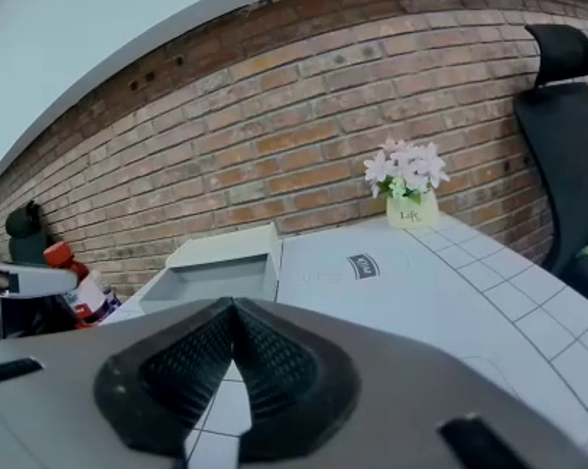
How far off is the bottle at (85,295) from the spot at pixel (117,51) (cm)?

65.6 cm.

